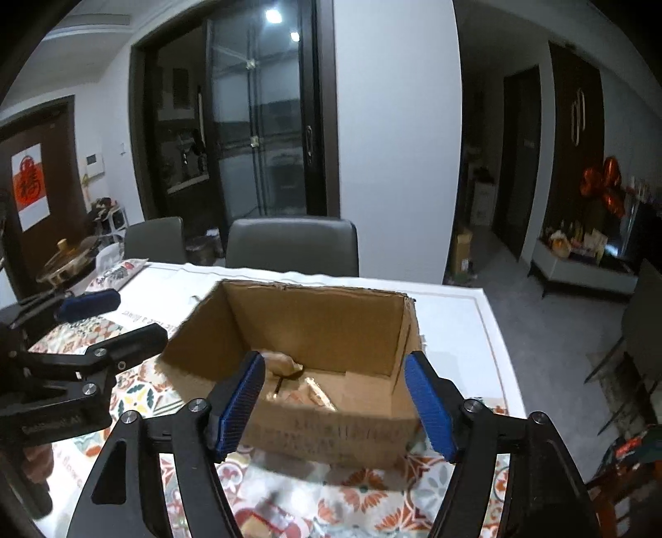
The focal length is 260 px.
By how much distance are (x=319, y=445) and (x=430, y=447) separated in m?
0.153

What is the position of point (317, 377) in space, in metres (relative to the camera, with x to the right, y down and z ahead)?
(-0.025, 0.131, 0.346)

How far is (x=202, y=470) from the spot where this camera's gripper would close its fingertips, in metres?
0.089

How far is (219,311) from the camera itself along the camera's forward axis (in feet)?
0.978

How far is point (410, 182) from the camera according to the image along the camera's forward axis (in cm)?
113.7

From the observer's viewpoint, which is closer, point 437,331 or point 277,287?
point 277,287

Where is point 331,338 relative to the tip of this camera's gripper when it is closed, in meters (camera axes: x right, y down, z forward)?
(-0.006, 0.031, 0.189)

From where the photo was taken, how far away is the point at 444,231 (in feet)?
4.036

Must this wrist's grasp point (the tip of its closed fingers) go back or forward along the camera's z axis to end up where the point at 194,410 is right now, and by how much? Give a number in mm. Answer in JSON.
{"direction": "back", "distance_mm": 58}

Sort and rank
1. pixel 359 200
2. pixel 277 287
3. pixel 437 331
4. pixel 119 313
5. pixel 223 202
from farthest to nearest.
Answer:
pixel 223 202
pixel 359 200
pixel 119 313
pixel 437 331
pixel 277 287

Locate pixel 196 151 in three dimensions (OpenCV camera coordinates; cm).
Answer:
(-174.8, -168.5, 255.7)

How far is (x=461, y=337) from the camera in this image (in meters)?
0.410

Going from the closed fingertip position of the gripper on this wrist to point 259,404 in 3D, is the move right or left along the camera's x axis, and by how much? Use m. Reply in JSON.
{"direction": "left", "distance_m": 0.057}

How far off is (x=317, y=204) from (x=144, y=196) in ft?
4.582

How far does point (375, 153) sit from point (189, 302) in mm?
1028

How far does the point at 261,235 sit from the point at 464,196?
3.201 m

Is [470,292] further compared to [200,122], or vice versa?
[200,122]

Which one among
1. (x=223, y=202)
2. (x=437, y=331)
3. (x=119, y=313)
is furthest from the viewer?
(x=223, y=202)

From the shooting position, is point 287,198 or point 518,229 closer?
point 287,198

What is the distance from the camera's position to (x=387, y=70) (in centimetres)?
84.7

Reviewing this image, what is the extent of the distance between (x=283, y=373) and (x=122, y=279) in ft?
2.151

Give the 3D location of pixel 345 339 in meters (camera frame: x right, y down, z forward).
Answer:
(0.013, 0.069, 0.316)

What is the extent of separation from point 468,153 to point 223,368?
3.855 metres

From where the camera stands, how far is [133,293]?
568 mm

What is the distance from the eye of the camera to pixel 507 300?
1633 millimetres

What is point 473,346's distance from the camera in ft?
1.276

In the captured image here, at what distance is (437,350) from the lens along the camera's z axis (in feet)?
1.279
